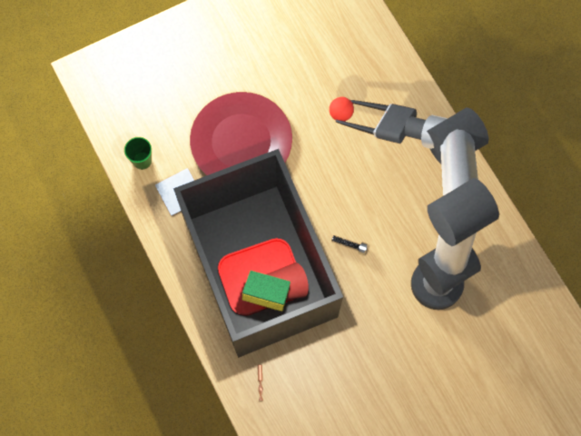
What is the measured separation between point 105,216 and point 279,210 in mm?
845

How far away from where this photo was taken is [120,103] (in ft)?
7.908

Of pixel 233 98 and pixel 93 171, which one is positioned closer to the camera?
pixel 233 98

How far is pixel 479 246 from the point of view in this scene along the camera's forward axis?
2.293 meters

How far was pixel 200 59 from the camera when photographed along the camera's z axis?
245.0cm

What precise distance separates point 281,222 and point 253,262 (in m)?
0.125

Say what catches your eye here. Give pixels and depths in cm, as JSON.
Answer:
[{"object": "bolt", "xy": [351, 244], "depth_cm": 227.0}, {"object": "sponge", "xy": [266, 290], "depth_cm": 209.4}]

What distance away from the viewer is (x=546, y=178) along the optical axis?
9.823ft

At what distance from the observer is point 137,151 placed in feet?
7.715

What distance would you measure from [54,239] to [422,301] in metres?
1.285

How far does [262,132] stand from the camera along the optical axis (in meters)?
2.382

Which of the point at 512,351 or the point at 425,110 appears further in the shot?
the point at 425,110

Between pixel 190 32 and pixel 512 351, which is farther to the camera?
pixel 190 32

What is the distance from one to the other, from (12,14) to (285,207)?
1.441 metres

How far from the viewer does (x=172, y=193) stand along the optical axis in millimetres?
2330

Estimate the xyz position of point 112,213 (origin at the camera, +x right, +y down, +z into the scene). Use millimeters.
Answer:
(-571, -13, 2952)

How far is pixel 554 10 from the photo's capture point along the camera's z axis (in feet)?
10.449

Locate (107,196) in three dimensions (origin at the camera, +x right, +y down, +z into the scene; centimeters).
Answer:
(-58.9, -6.9, 297.0)
